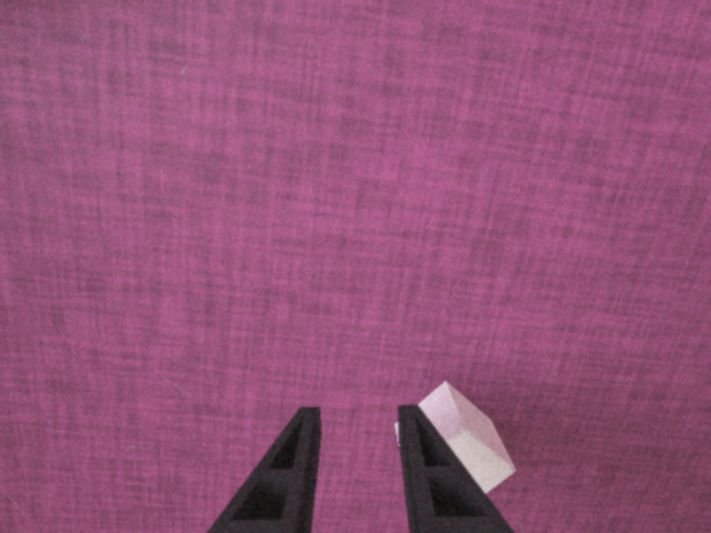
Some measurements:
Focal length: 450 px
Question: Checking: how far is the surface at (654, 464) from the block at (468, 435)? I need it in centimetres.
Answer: ~11.1 cm

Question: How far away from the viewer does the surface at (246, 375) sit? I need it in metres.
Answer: ~0.176 m

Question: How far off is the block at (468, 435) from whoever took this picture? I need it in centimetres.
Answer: ~15.6 cm

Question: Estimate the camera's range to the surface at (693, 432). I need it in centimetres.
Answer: ~19.7 cm

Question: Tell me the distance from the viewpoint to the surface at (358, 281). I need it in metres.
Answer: ~0.165 m

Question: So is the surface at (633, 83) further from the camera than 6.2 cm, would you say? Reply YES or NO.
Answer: YES

